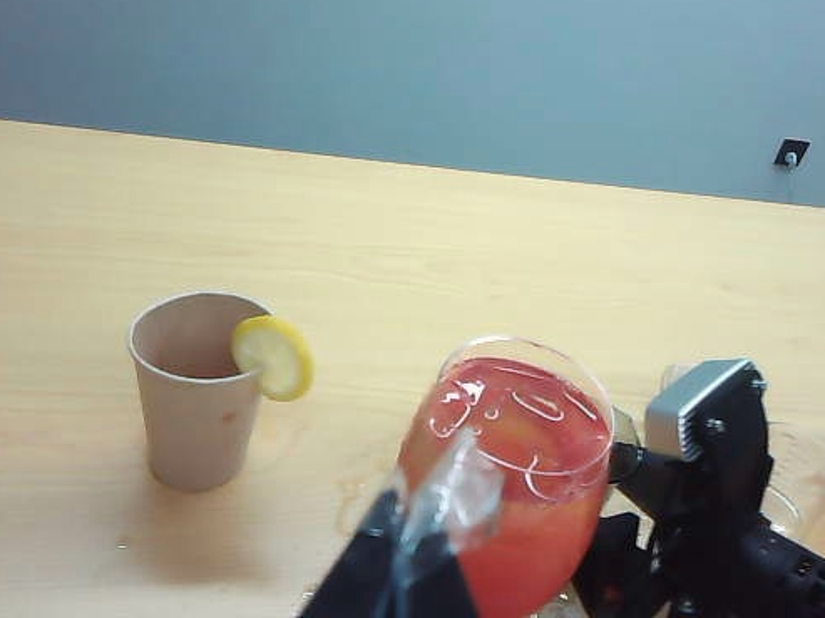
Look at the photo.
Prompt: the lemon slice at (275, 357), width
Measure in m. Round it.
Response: Approximately 0.05 m.

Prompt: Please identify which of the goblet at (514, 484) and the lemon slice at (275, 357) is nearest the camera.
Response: The goblet is the nearer one.

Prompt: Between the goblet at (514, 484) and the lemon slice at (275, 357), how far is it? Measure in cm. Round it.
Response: Best guess: 19 cm.

